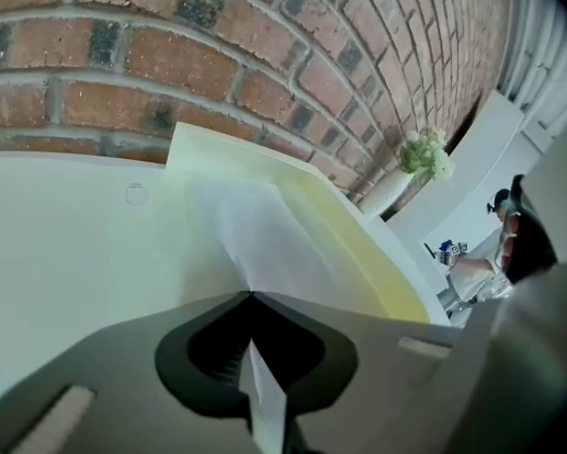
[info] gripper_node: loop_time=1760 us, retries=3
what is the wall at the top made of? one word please brick
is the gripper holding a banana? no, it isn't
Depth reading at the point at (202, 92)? approx. 12.4 centimeters
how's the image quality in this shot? it's a bit soft and hazy, with strong wide-angle distortion.
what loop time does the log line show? 1760 us
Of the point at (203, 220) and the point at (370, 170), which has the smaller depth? the point at (203, 220)
